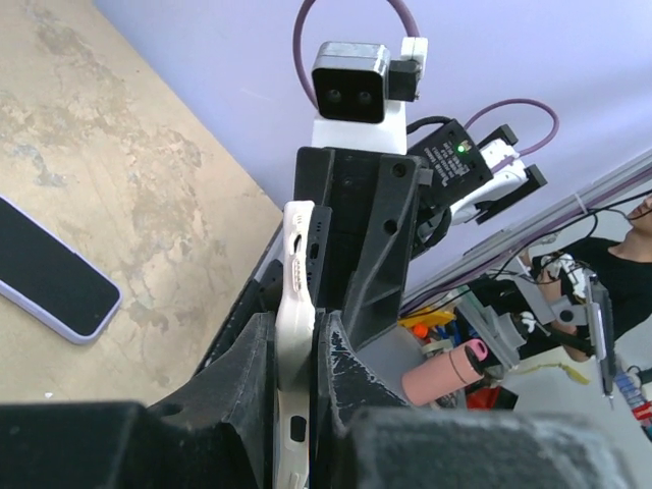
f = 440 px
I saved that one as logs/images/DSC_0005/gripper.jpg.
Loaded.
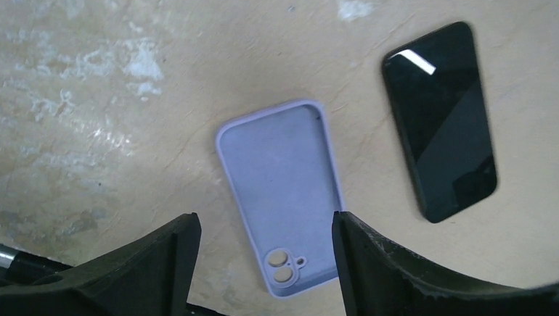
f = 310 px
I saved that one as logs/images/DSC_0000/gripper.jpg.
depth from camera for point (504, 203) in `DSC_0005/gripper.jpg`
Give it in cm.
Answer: Around 56.9 centimetres.
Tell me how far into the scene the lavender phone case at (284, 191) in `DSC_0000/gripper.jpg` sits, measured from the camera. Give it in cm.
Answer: Maybe 23.1 centimetres.
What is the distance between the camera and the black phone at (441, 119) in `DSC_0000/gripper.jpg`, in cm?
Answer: Around 23.1 centimetres.
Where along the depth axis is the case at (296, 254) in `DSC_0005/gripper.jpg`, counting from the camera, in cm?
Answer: I'd estimate 14.2 centimetres.
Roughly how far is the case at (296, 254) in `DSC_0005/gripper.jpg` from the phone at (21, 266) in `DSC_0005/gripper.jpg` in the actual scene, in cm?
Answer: They're about 33.5 centimetres apart.
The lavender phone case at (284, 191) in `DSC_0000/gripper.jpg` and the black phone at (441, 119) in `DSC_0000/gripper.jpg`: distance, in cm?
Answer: It comes to 12.9 centimetres.
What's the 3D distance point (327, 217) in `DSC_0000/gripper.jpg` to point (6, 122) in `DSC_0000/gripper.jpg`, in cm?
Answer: About 21.8 centimetres, straight-line.
